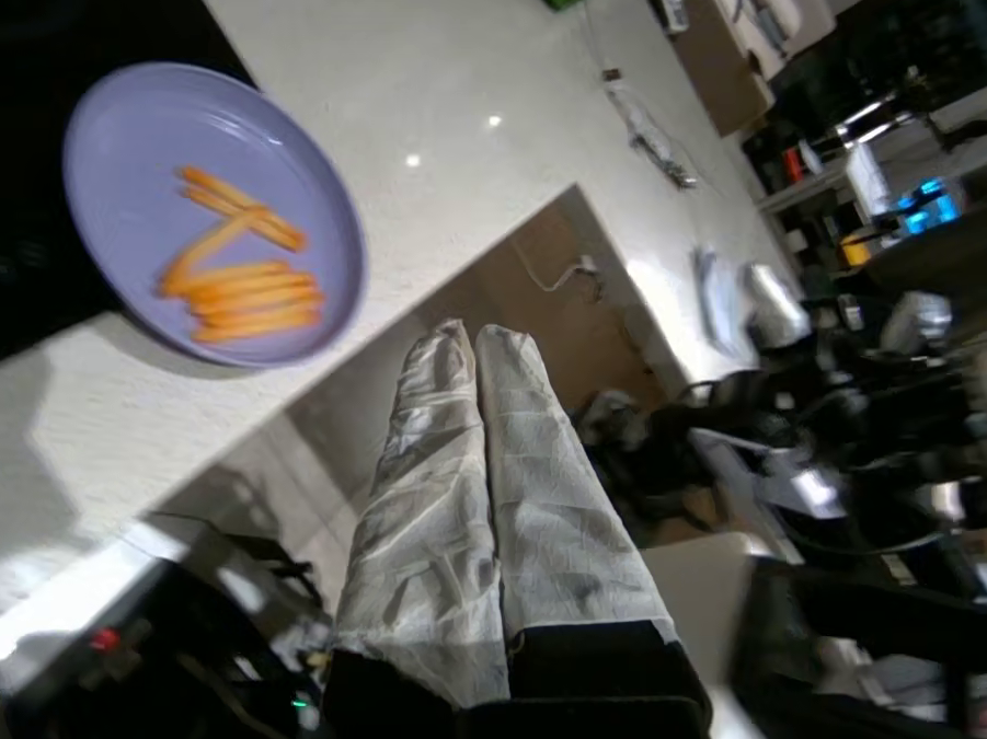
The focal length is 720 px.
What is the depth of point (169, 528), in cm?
101.1
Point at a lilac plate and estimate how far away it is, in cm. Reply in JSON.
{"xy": [164, 117], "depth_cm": 43.6}
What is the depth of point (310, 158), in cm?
49.8
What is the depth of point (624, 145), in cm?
92.0
